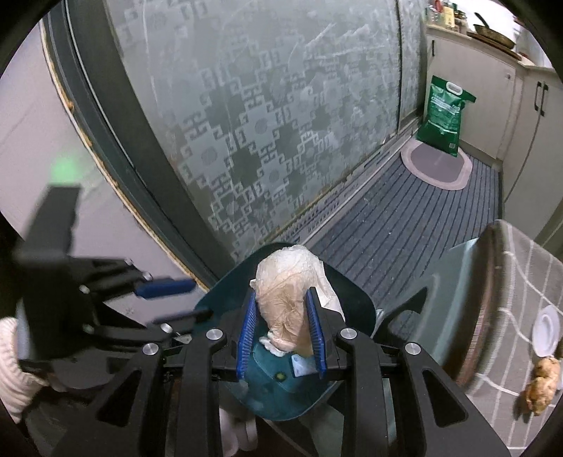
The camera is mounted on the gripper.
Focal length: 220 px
Please tell me the depth of the spot at (239,358) as seen from the camera. (Unit: inches)
2.8 inches
Need the farther of the spot at (254,92) and the spot at (116,260) from the camera.
The spot at (254,92)
How far would I have to move to get from the spot at (310,293) to the spot at (116,260) in a straight line, in inches?
7.0 inches
distance from camera to the spot at (436,333), in inches?
4.5 inches
What is the distance between the camera and the spot at (192,382), in inches?
2.1 inches
Is distance camera to the spot at (240,116) smaller than 27 inches?
Yes
